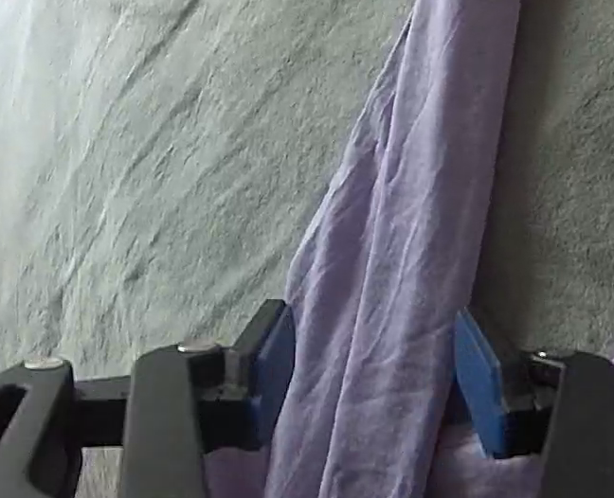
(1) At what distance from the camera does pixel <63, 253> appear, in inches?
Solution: About 17.3 in from the camera.
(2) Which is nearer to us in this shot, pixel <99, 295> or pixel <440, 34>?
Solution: Closer: pixel <440, 34>
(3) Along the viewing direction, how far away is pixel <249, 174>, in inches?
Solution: Roughly 11.4 in.
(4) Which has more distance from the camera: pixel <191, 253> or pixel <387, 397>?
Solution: Pixel <191, 253> is further away.
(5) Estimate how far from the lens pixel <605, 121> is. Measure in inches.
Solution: Maybe 6.5 in.
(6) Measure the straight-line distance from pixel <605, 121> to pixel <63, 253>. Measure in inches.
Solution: I get 14.2 in.
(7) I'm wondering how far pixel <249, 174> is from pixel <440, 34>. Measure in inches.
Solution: Just about 4.6 in.
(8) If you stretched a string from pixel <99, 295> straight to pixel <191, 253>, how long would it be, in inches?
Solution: Somewhere around 3.8 in.
